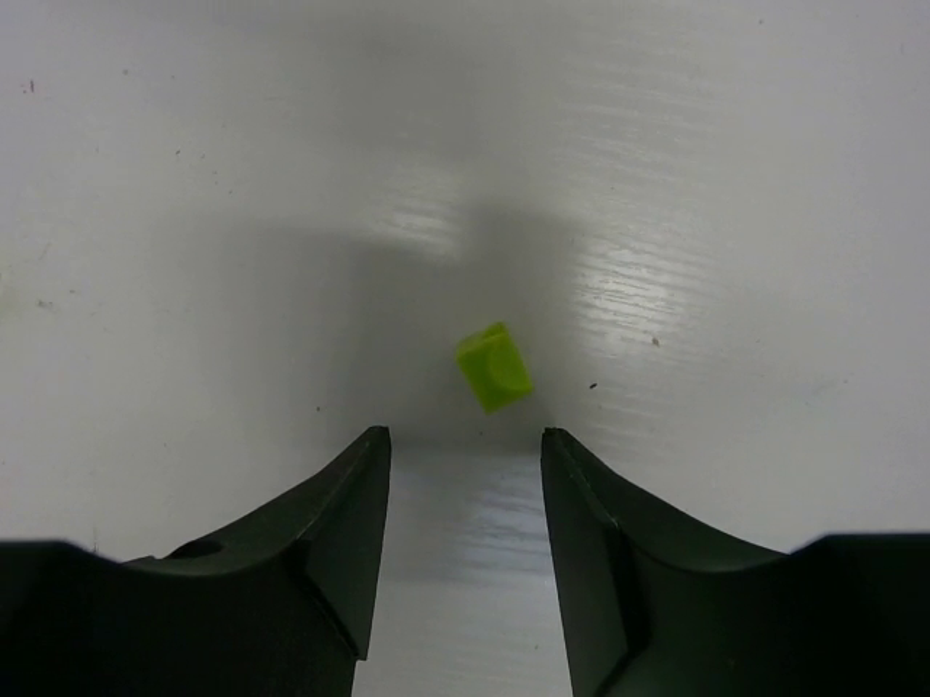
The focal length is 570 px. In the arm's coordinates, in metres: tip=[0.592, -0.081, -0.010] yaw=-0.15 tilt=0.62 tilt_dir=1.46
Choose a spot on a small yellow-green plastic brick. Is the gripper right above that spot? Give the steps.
Small yellow-green plastic brick: pixel (488, 359)
Where the gripper would land: (465, 432)
Gap right in the picture ≈ 0.007 m
Gap up in the picture ≈ 0.023 m
Picture right, in the arm's axes = (cos(yaw), sin(yaw)) = (cos(-0.15), sin(-0.15)) = (0.989, -0.149)
Picture up, in the arm's axes = (-sin(yaw), cos(yaw)) = (0.149, 0.989)
Move = gap right × picture right + gap up × picture up = 0.007 × (0.989, -0.149) + 0.023 × (0.149, 0.989) = (0.010, 0.022) m
New position = tip + move = (0.592, -0.081) + (0.010, 0.022) = (0.602, -0.059) m
Length of the move = √(0.010² + 0.022²) = 0.024 m
Lined up (within 0.02 m)? 0.024 ≥ 0.02, so no
